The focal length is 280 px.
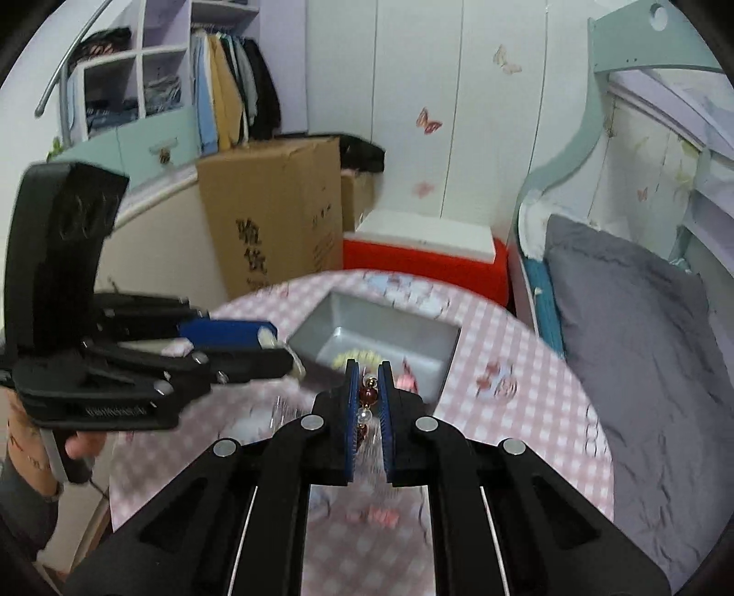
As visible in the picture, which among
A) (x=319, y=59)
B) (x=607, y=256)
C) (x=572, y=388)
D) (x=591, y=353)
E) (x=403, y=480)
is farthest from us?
(x=319, y=59)

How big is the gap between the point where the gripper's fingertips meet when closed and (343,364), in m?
0.182

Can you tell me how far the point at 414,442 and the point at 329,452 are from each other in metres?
0.025

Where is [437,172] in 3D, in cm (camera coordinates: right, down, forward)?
(34.9, -61.4, 125.6)

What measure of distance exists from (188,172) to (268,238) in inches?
18.70

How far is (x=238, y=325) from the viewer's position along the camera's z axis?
0.506 ft

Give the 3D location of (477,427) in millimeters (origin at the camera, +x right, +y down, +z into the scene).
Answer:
(110, 127, 245)

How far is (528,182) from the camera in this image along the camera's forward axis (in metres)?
1.101

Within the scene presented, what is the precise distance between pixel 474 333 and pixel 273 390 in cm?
25.0

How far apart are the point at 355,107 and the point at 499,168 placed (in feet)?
2.460

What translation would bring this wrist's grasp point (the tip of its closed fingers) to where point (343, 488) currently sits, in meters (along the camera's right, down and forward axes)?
(-0.020, 0.125, 0.073)

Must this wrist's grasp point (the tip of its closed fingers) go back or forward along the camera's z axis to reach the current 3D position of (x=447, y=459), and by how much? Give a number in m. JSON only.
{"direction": "back", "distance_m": 0.066}

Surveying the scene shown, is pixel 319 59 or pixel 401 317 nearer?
pixel 401 317

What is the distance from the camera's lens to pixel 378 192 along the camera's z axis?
1411 millimetres

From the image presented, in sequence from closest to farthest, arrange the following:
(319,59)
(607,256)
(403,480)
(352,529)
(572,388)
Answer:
(403,480) → (352,529) → (572,388) → (607,256) → (319,59)

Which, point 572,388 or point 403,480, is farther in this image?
point 572,388

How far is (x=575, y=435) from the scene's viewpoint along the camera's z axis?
0.220 metres

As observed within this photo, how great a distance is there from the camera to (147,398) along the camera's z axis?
0.071 m

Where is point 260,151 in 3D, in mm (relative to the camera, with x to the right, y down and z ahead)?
(-337, -469, 775)

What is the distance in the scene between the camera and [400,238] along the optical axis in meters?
1.206

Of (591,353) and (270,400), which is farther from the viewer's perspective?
(591,353)

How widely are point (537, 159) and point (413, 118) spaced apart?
61.9 cm

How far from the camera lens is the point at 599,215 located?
1043 millimetres

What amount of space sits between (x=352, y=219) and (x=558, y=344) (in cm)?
94.1

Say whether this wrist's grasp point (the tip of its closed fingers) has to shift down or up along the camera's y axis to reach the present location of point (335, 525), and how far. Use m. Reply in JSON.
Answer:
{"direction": "down", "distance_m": 0.147}

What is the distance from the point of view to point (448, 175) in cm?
124.7

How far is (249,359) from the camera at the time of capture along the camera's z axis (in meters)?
0.124
